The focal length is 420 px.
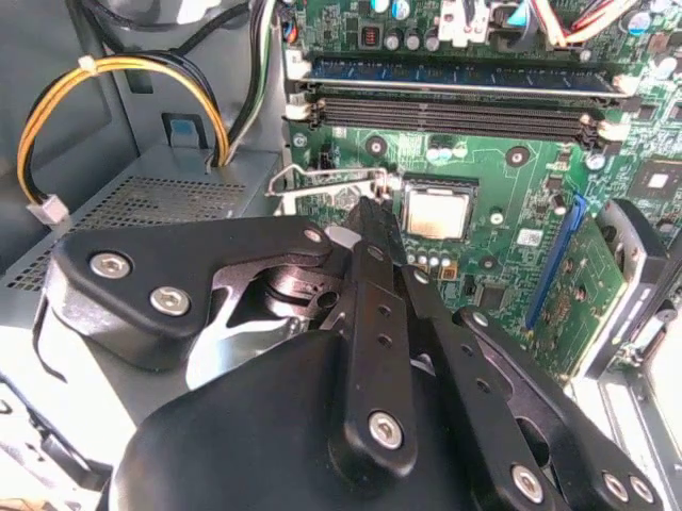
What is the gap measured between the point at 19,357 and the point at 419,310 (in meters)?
0.16

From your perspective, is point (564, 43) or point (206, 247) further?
point (564, 43)

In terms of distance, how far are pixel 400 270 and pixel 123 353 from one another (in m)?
0.08

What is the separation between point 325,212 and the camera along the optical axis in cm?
27.0

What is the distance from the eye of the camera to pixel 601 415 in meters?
0.28

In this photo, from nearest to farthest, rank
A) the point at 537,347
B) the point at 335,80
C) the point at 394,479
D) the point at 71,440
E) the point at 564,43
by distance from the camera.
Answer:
1. the point at 394,479
2. the point at 564,43
3. the point at 335,80
4. the point at 71,440
5. the point at 537,347

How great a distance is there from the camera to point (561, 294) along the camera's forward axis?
240 mm

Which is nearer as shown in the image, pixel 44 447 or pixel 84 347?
pixel 84 347

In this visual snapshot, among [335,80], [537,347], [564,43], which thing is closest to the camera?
[564,43]

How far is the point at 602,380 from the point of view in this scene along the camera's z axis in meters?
0.31

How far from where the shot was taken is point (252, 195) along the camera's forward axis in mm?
222

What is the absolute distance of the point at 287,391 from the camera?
0.07m

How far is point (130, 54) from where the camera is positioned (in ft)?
0.55

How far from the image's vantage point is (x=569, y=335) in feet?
0.73

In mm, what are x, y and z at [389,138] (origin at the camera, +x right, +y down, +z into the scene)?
(27, -62, 231)

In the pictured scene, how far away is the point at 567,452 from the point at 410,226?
17.7cm

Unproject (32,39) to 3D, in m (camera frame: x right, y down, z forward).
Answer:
(-0.141, -0.098, 0.192)

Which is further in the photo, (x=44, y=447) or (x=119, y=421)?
(x=44, y=447)

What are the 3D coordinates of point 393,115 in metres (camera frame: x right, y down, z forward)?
(0.028, -0.071, 0.218)

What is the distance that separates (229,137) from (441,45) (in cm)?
11.9

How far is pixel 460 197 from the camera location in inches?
9.37

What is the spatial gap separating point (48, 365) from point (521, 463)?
9.0 cm

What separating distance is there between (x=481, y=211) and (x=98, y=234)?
0.701ft
